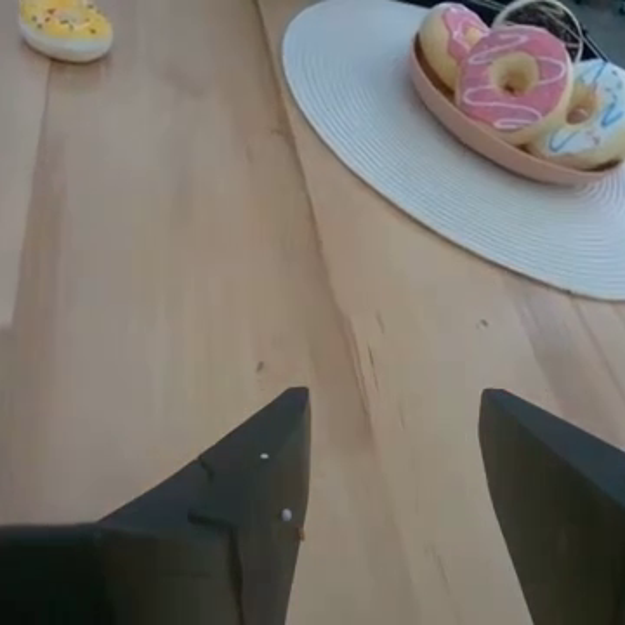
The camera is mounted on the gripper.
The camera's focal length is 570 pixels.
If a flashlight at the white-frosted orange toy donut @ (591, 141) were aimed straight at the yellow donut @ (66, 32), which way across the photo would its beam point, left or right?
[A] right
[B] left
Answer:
B
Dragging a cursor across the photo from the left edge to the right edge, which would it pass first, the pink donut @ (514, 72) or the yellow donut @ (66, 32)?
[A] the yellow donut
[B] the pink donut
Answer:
A
